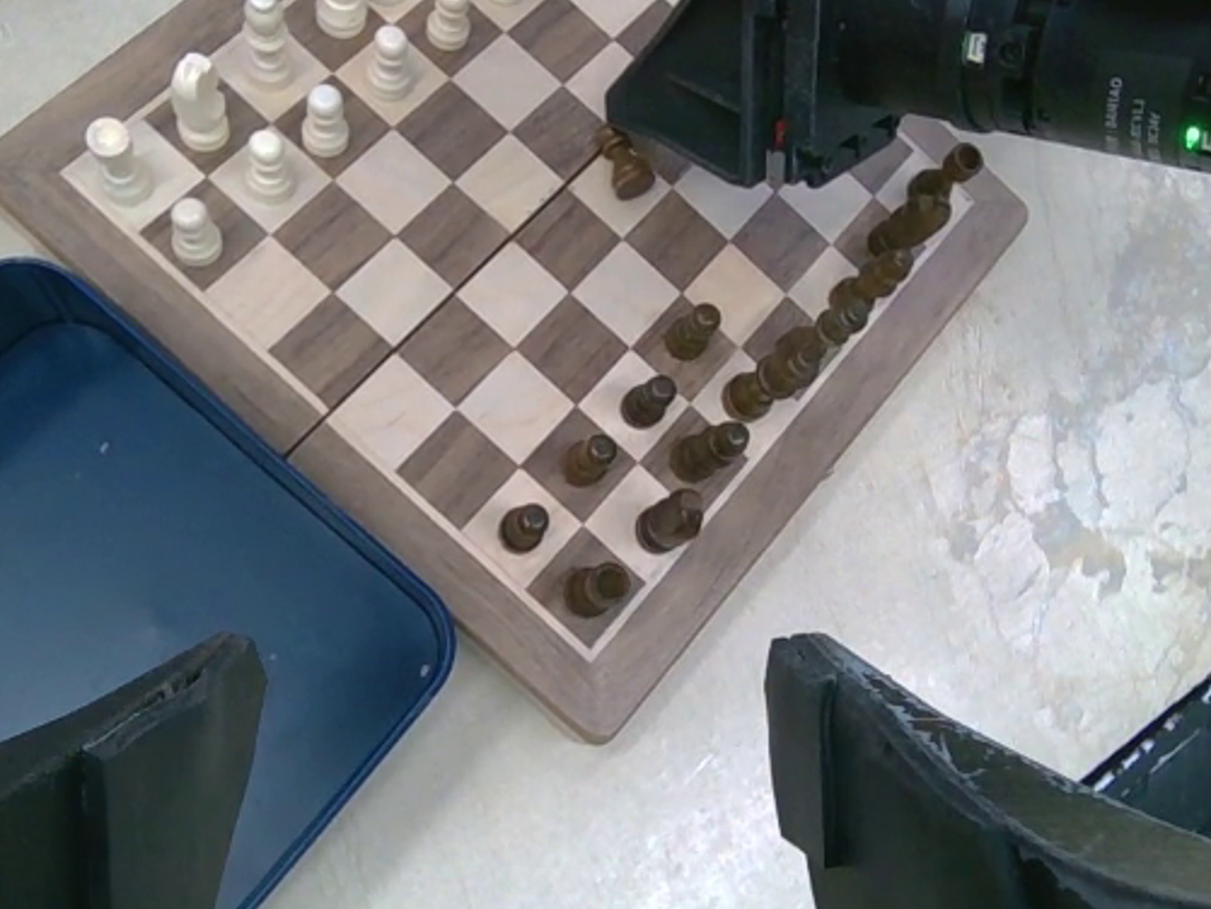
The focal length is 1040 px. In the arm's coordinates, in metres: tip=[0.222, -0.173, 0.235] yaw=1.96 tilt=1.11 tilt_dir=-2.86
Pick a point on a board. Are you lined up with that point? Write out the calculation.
Board: at (426, 313)
Spot straight below the gripper: (426, 713)
Gap right in the image ≈ -0.005 m
Gap up in the image ≈ 0.138 m
Image right, in the arm's axes = (cos(yaw), sin(yaw)) = (cos(1.96), sin(1.96)) = (-0.379, 0.925)
Image up, in the arm's axes = (-sin(yaw), cos(yaw)) = (-0.925, -0.379)
Move = gap right · image right + gap up · image up = -0.005 · (-0.379, 0.925) + 0.138 · (-0.925, -0.379) = (-0.126, -0.057) m
Target = tip + move = (0.222, -0.173) + (-0.126, -0.057) = (0.096, -0.230) m
Distance to move = √((-0.126)² + (-0.057)²) = 0.138 m
Lined up (within 0.02 m)? 0.138 ≥ 0.02, so no
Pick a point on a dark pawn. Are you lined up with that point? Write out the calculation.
Dark pawn: at (668, 525)
Spot straight below the gripper: (426, 713)
Gap right in the image ≈ 0.076 m
Gap up in the image ≈ 0.063 m
Image right, in the arm's axes = (cos(yaw), sin(yaw)) = (cos(1.96), sin(1.96)) = (-0.379, 0.925)
Image up, in the arm's axes = (-sin(yaw), cos(yaw)) = (-0.925, -0.379)
Move = gap right · image right + gap up · image up = 0.076 · (-0.379, 0.925) + 0.063 · (-0.925, -0.379) = (-0.087, 0.046) m
Target = tip + move = (0.222, -0.173) + (-0.087, 0.046) = (0.135, -0.127) m
Distance to move = √((-0.087)² + 0.046²) = 0.098 m
Lined up (within 0.02 m)? 0.098 ≥ 0.02, so no
